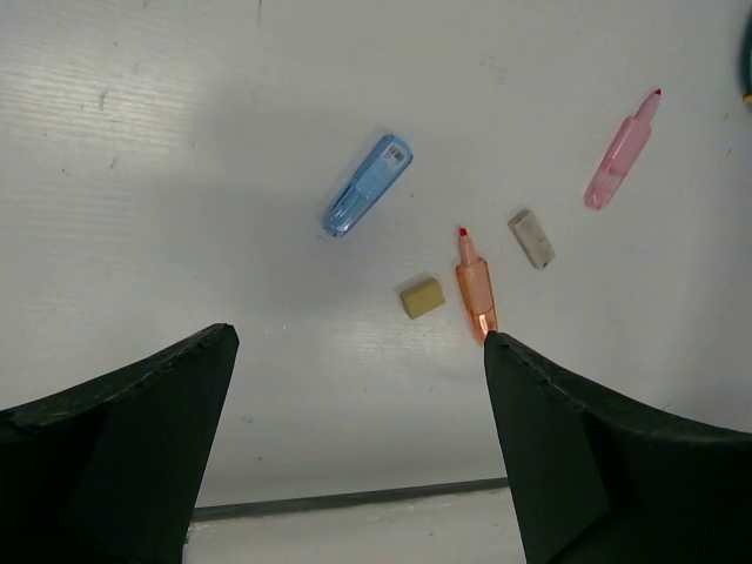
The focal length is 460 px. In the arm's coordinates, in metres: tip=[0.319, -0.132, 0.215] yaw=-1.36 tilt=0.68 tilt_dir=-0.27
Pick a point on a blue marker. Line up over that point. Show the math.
Blue marker: at (388, 161)
Spot straight below the gripper: (269, 232)
Offset right in the image ≈ 0.085 m
Offset up in the image ≈ 0.049 m
Image right, in the arm's axes = (cos(yaw), sin(yaw)) = (cos(-1.36), sin(-1.36)) = (0.209, -0.978)
Image up, in the arm's axes = (-sin(yaw), cos(yaw)) = (0.978, 0.209)
Move = offset right × image right + offset up × image up = 0.085 × (0.209, -0.978) + 0.049 × (0.978, 0.209) = (0.066, -0.073) m
Goal = tip + move = (0.319, -0.132) + (0.066, -0.073) = (0.385, -0.205) m
Distance to move = √(0.066² + (-0.073)²) = 0.098 m
Lined up before the move (within 0.02 m)? 0.098 ≥ 0.02, so no
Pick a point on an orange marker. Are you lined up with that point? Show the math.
Orange marker: at (474, 276)
Spot straight below the gripper: (269, 232)
Offset right in the image ≈ 0.166 m
Offset up in the image ≈ -0.044 m
Image right, in the arm's axes = (cos(yaw), sin(yaw)) = (cos(-1.36), sin(-1.36)) = (0.209, -0.978)
Image up, in the arm's axes = (-sin(yaw), cos(yaw)) = (0.978, 0.209)
Move = offset right × image right + offset up × image up = 0.166 × (0.209, -0.978) + (-0.044) × (0.978, 0.209) = (-0.008, -0.172) m
Goal = tip + move = (0.319, -0.132) + (-0.008, -0.172) = (0.311, -0.304) m
Distance to move = √((-0.008)² + (-0.172)²) = 0.172 m
Lined up (within 0.02 m)? 0.172 ≥ 0.02, so no
